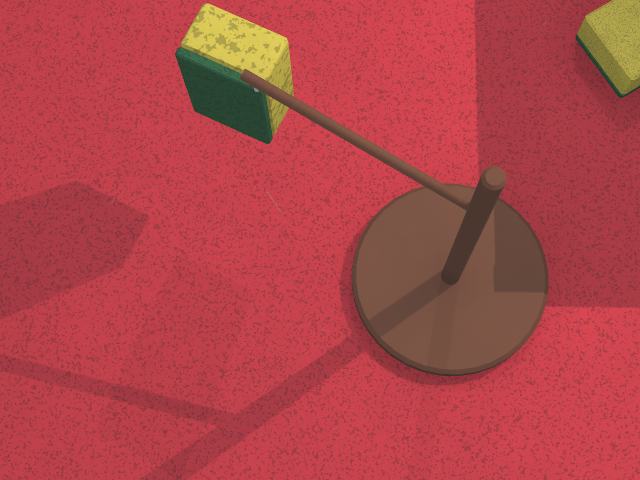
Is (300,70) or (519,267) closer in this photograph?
(519,267)

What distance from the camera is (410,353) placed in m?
0.753

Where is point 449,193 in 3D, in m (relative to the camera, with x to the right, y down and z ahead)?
(0.073, -0.026, 0.611)

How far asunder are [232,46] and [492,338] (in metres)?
0.284

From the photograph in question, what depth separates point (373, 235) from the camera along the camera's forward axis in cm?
77.6

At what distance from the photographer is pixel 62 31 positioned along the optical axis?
83.8 centimetres

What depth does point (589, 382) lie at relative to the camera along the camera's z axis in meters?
0.760

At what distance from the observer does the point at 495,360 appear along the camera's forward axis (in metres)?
0.752

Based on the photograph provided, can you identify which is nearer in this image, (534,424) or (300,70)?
(534,424)

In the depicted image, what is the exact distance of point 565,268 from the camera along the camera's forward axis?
783 millimetres

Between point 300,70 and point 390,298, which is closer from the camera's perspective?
point 390,298

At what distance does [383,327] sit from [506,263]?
0.099 meters

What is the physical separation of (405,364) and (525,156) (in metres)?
0.182

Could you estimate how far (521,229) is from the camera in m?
0.776

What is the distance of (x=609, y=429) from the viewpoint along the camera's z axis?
751 mm

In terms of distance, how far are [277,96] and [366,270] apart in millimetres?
207

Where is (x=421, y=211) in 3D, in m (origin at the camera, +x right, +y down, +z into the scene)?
(0.073, -0.021, 0.781)
